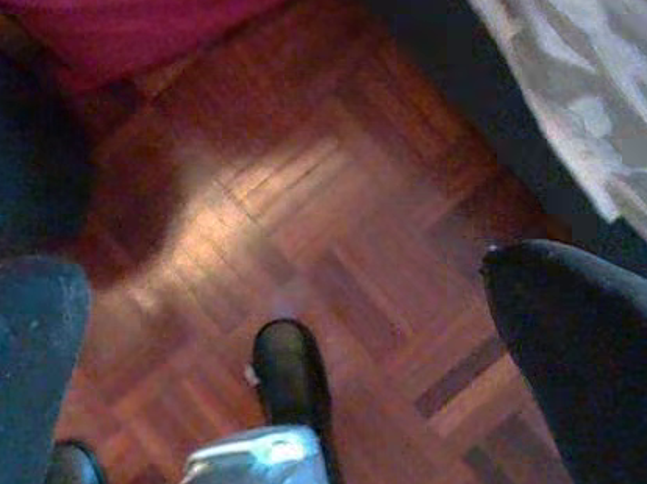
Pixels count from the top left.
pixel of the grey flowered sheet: 610,38
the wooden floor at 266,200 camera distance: 68 cm
